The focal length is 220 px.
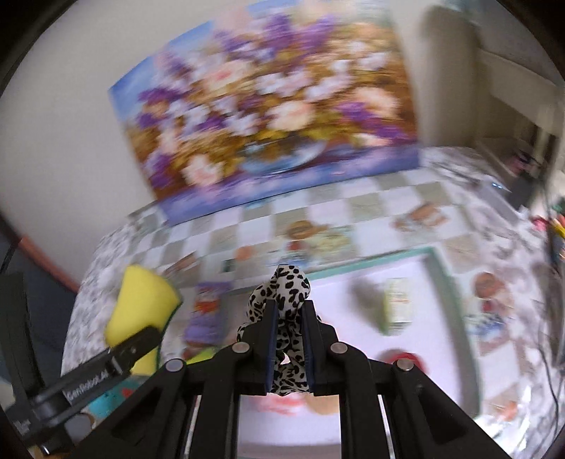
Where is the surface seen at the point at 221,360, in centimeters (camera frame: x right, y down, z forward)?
(-2.3, 4.0, 6.7)

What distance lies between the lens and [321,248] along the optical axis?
32.6 cm

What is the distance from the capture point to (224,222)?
0.429 metres

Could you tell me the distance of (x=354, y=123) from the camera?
32.8cm

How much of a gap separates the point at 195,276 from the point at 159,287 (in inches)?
8.59

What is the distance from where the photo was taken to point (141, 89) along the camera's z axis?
277 millimetres

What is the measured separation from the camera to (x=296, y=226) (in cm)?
36.6

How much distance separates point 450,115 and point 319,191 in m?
0.407

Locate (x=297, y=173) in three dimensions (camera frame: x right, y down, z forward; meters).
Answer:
(0.022, -0.143, 0.396)

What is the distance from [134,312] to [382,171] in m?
0.446

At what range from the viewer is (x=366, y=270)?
27.5 centimetres

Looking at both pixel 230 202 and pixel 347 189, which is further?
pixel 230 202

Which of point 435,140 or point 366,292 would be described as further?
point 435,140

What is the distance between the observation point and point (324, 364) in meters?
0.069

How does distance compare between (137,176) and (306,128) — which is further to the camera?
(137,176)

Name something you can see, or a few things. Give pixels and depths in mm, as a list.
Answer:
- flat white tray [436, 261]: 238 mm

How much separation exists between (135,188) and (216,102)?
394mm

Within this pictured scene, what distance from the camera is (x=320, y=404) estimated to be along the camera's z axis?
0.195 metres
